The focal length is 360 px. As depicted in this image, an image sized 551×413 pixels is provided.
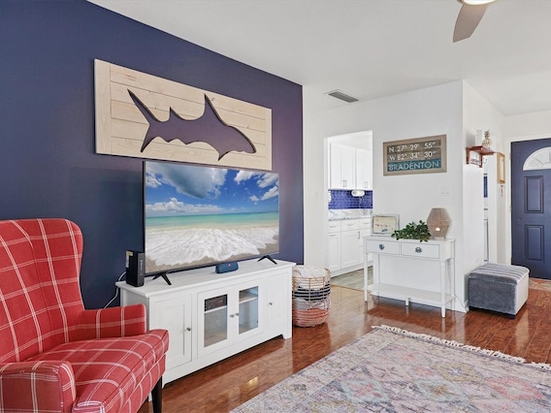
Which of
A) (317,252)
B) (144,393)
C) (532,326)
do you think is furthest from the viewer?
(317,252)

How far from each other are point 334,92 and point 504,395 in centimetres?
328

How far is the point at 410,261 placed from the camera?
163 inches

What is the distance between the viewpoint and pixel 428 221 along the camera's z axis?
3.90 meters

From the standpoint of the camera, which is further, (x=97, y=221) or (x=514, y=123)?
(x=514, y=123)

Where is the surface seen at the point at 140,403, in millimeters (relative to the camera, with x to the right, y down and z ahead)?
(-597, 873, 1608)

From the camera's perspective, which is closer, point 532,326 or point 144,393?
point 144,393

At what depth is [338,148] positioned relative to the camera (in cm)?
583

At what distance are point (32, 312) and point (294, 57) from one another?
2.68 meters

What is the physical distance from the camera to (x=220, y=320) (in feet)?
8.36

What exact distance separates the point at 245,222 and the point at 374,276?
2.29m

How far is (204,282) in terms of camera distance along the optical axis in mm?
2407

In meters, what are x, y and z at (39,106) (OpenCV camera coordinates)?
(-1.38, -0.59, 2.14)

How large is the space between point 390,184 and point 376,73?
1.36 meters

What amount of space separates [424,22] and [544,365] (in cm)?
254

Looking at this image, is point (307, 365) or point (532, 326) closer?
point (307, 365)

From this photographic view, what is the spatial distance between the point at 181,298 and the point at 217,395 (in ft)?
2.02

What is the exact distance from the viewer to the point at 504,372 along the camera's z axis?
2334 millimetres

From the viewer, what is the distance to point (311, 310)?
3.27 meters

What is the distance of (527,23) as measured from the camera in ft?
8.41

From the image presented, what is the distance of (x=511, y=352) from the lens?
2.68 metres

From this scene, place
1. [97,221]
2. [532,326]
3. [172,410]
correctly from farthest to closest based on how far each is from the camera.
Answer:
[532,326]
[97,221]
[172,410]

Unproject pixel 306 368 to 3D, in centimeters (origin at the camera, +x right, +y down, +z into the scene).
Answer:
(21, 111, 245)
